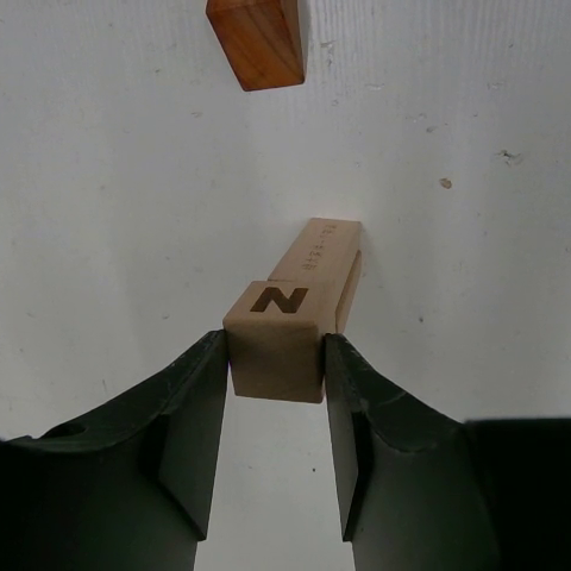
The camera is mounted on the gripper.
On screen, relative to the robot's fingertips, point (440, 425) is lower.
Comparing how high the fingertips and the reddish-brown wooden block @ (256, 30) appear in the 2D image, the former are lower.
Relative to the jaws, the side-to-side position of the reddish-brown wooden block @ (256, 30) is 0.008m left.
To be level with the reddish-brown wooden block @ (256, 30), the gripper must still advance 0.111m.
